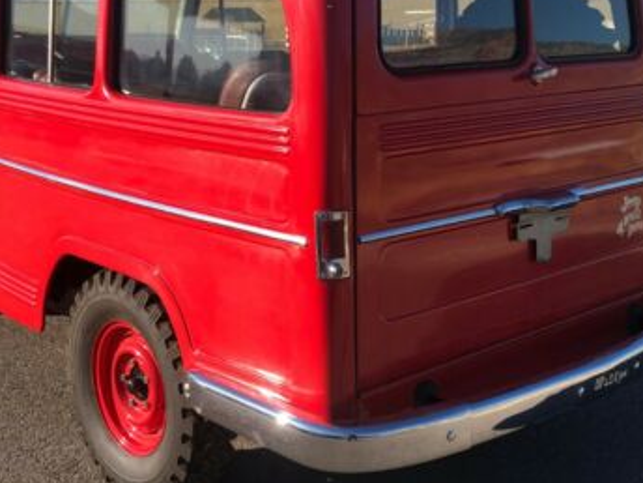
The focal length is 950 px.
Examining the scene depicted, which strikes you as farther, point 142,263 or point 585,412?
point 585,412

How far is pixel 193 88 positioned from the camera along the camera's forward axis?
9.94 ft

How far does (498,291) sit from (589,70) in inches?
36.1

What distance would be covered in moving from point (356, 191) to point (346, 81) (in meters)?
0.31

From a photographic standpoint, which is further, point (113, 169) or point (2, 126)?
point (2, 126)

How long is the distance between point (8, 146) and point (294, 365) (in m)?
1.76

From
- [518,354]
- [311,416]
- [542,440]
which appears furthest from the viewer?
[542,440]

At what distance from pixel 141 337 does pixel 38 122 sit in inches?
37.1

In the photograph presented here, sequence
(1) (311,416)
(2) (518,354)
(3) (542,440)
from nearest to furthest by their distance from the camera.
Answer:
(1) (311,416) < (2) (518,354) < (3) (542,440)

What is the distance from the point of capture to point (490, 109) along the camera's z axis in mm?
3080

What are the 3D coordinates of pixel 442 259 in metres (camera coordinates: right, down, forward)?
(0.38, 0.05, 3.00)

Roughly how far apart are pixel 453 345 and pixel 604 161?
3.23 feet

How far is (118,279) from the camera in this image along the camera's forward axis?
3333 mm

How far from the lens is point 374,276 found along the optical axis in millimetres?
2805

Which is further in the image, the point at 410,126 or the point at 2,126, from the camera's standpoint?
the point at 2,126

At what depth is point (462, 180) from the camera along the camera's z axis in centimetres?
302

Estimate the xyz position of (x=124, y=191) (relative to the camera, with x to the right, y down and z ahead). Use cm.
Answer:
(-67, -17, 321)

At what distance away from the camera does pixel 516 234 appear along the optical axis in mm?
3219

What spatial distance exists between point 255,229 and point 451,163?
2.16 feet

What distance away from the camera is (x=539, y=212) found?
3.25 meters

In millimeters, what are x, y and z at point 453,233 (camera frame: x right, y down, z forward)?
(415, -27, 3014)

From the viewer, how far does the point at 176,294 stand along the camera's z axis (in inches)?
120

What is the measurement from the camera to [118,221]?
326cm
